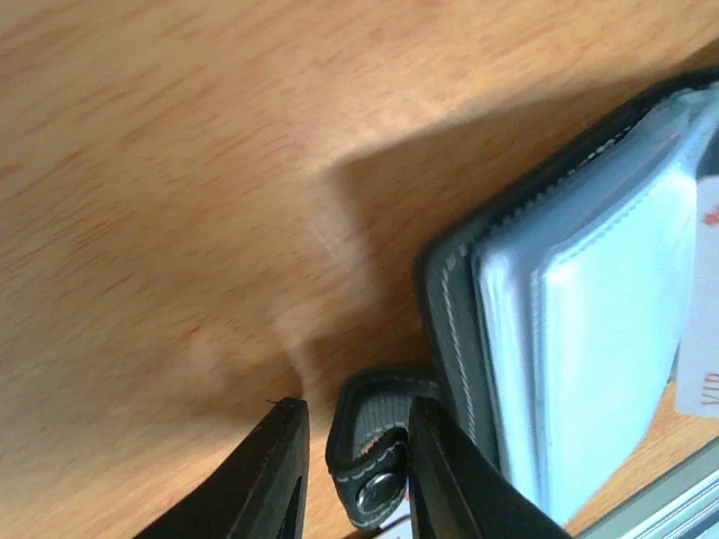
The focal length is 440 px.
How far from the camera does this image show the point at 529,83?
7.9cm

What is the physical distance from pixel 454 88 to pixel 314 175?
28 mm

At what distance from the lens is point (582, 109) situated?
0.086m

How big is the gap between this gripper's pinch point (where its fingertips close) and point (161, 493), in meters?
0.046

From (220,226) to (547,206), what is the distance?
54mm

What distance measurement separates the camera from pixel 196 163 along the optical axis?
6.5 cm

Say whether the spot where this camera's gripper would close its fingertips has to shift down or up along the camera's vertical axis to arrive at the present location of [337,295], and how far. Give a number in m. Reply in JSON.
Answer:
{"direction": "up", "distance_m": 0.028}

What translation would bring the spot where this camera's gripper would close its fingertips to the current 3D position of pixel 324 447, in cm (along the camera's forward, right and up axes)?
(1.2, -0.8, -1.1)

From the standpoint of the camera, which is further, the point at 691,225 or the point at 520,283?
the point at 691,225

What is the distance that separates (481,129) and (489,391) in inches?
1.88

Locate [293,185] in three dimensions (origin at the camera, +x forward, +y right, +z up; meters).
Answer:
(0.072, -0.010, 0.013)

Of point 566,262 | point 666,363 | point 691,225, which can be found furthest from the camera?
point 666,363

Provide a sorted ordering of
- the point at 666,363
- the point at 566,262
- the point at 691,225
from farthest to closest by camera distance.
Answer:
the point at 666,363 > the point at 691,225 > the point at 566,262

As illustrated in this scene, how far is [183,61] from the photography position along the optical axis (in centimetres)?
5.8

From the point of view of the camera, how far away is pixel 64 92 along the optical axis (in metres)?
0.055

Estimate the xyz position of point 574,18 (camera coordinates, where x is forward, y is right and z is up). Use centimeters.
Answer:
(7.6, 3.8, 4.3)

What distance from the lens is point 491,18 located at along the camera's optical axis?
0.232ft

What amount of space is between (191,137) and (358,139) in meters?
0.026

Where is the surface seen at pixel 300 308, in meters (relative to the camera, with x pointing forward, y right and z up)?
(0.085, -0.011, -0.008)

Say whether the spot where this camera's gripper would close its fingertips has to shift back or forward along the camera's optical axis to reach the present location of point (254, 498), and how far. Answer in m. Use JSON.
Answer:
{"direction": "back", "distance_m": 0.036}

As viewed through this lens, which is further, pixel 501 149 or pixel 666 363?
pixel 666 363

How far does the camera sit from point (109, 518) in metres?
0.093

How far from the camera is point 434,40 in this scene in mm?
69

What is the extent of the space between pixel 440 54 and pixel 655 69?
0.050 meters

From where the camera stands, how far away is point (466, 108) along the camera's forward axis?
0.252ft

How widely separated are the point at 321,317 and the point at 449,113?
0.045 m
